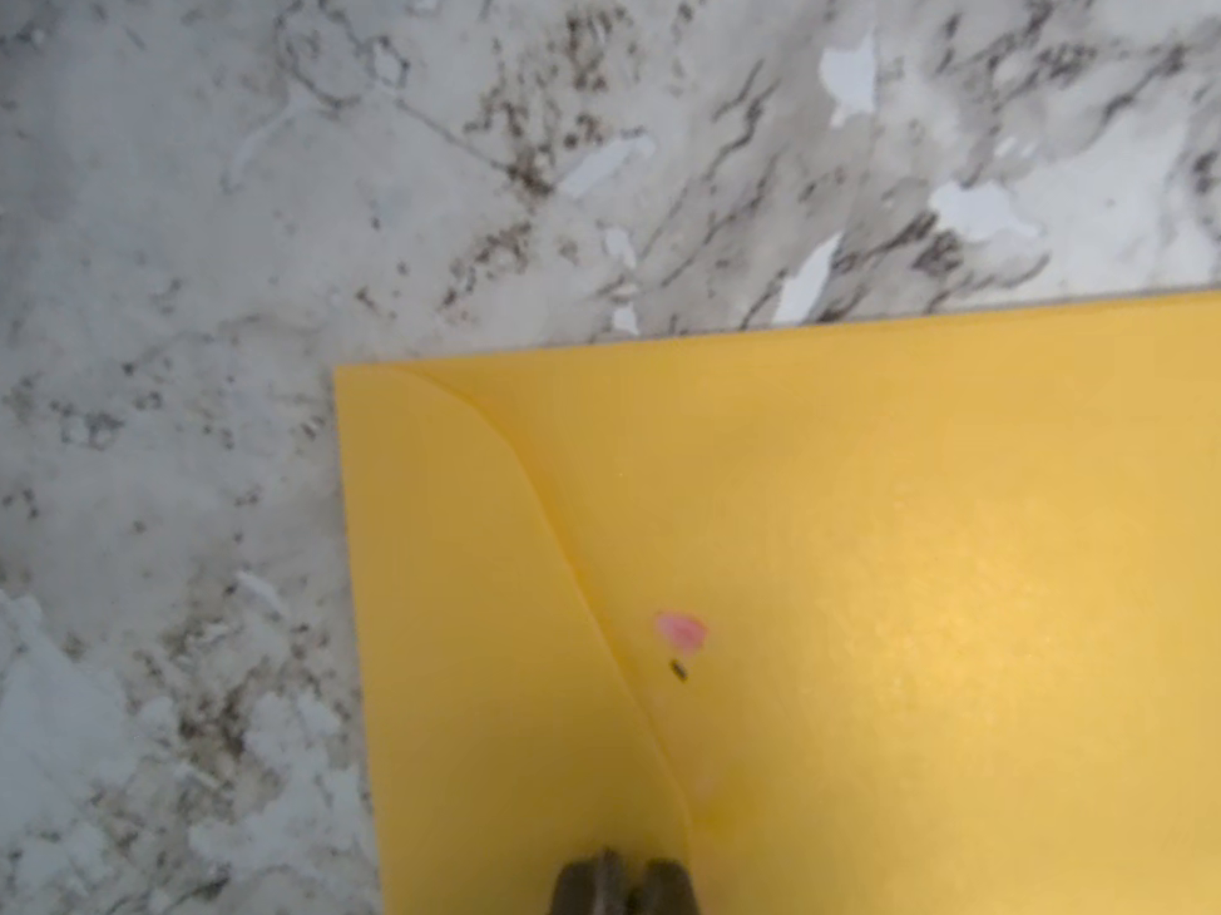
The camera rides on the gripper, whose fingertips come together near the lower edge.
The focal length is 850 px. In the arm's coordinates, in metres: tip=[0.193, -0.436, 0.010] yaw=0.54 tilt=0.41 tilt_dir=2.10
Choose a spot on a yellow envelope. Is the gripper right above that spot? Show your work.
Yellow envelope: pixel (953, 631)
Where the gripper would land: (605, 899)
Gap right in the image ≈ 0.036 m
Gap up in the image ≈ 0.031 m
Image right, in the arm's axes = (cos(yaw), sin(yaw)) = (cos(0.54), sin(0.54)) = (0.858, 0.514)
Image up, in the arm's axes = (-sin(yaw), cos(yaw)) = (-0.514, 0.858)
Move = gap right × image right + gap up × image up = 0.036 × (0.858, 0.514) + 0.031 × (-0.514, 0.858) = (0.015, 0.045) m
Goal = tip + move = (0.193, -0.436) + (0.015, 0.045) = (0.208, -0.391) m
Length of the move = √(0.015² + 0.045²) = 0.047 m
Lined up (within 0.02 m)? 0.047 ≥ 0.02, so no
